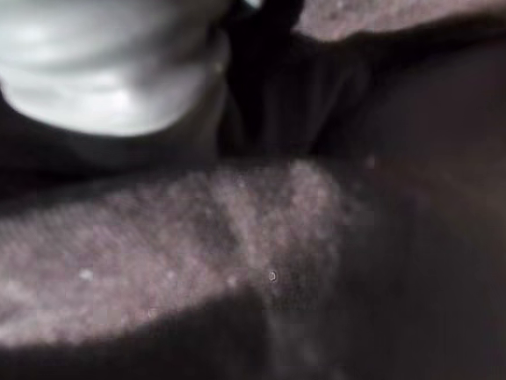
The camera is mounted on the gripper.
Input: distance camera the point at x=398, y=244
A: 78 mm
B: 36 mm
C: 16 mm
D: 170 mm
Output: A
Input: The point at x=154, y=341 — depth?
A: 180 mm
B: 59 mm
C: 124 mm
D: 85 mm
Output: B
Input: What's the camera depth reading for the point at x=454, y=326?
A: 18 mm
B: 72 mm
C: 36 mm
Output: B
